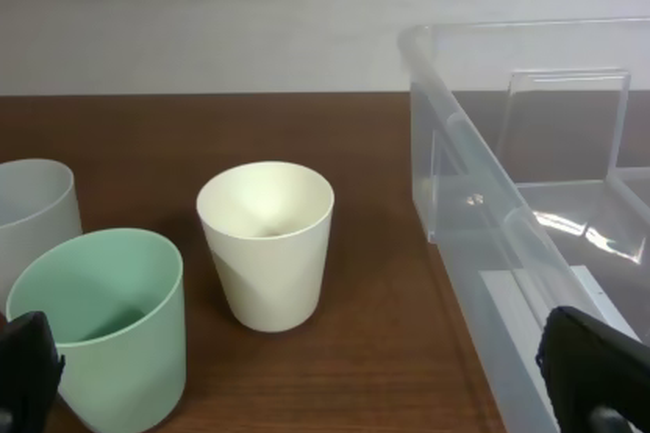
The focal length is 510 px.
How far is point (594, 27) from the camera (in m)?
0.381
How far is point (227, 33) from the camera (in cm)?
60.8
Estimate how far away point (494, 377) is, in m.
0.269
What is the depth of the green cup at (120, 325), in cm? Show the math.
Physical size ≈ 10.2 cm
Edges: (64, 242), (175, 404)
Size in pixels = sqrt((175 - 64)^2 + (404 - 242)^2) = 196 px
Depth = focal length * physical size / size in pixels = 510 * 10.2 / 196 = 26.5 cm
